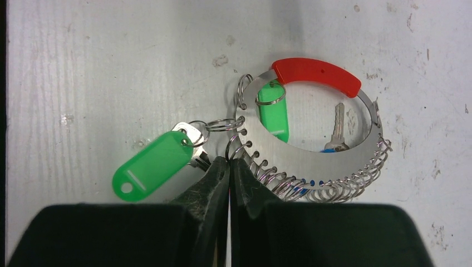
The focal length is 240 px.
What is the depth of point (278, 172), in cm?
16.3
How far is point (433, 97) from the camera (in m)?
0.26
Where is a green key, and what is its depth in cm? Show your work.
Pixel: (148, 169)
Edge pixels: (117, 194), (188, 138)
Size in pixels = sqrt((188 - 117)^2 + (194 - 138)^2) = 90 px
True size ≈ 4.9 cm
Depth = focal length * true size / size in pixels = 240 * 4.9 / 90 = 13.1 cm
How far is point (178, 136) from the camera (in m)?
0.14
